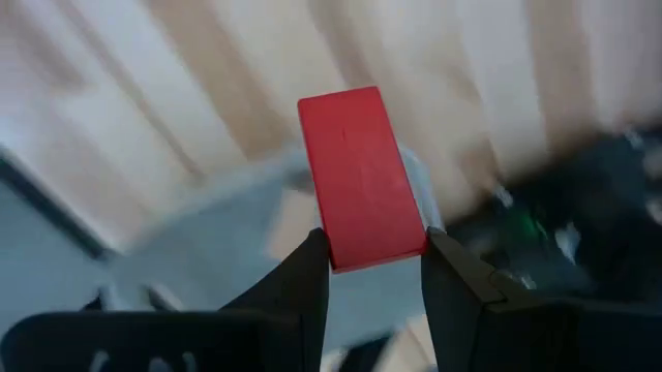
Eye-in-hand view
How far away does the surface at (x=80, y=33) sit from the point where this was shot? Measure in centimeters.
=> 20.9 cm
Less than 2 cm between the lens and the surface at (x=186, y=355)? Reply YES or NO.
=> NO
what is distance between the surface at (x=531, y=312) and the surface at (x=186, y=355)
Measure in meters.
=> 0.053 m
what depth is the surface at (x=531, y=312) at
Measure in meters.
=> 0.056 m
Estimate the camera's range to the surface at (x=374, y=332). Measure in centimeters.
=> 26.1 cm
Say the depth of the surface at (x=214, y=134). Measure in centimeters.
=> 25.0 cm
